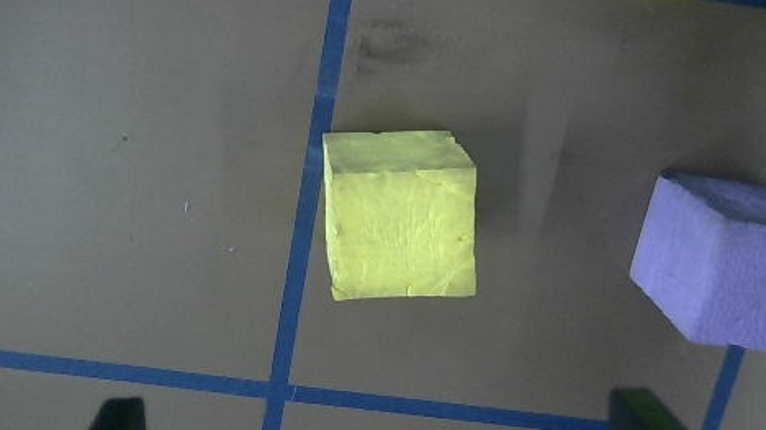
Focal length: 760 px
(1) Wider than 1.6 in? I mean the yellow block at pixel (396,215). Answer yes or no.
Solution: Yes
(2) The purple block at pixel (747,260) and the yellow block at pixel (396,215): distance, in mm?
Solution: The actual distance between the purple block at pixel (747,260) and the yellow block at pixel (396,215) is close to 150 mm.
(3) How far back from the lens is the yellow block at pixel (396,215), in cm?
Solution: The yellow block at pixel (396,215) sits 31.7 cm from the camera.
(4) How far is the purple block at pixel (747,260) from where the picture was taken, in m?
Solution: The purple block at pixel (747,260) appears at a camera distance of 0.319 m.
